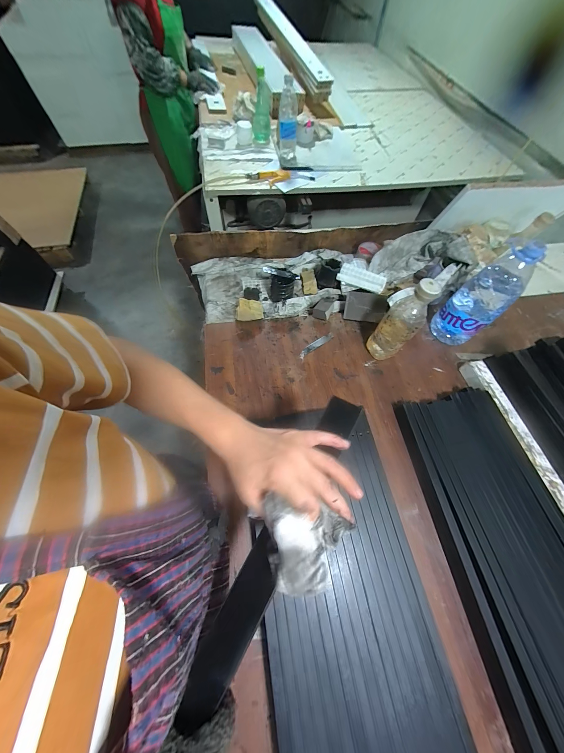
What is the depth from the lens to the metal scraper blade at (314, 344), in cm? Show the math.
Edge pixels: (300, 356), (331, 334)
Actual size across the view ≈ 9.7 cm
Apparent size = √((331 − 300)² + (356 − 334)²) = 38 px
Focal length ≈ 240 px
Depth = focal length × actual size / apparent size = 240 × 9.7 / 38 = 61.3 cm
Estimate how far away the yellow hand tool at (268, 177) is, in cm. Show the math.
Edge pixels: (247, 179), (290, 174)
Actual size across the view ≈ 15.9 cm
Apparent size = √((290 − 247)² + (179 − 174)²) = 43 px
Depth = focal length × actual size / apparent size = 240 × 15.9 / 43 = 88.7 cm
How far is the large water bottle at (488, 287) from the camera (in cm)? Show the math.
Edge pixels: (437, 340), (544, 244)
Actual size across the view ≈ 32.0 cm
Apparent size = √((544 − 437)² + (340 − 244)²) = 144 px
Depth = focal length × actual size / apparent size = 240 × 32.0 / 144 = 53.3 cm
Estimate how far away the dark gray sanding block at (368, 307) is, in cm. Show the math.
Edge pixels: (344, 307), (388, 307)
Actual size across the view ≈ 11.6 cm
Apparent size = 388 − 344 = 44 px
Depth = focal length × actual size / apparent size = 240 × 11.6 / 44 = 63.3 cm
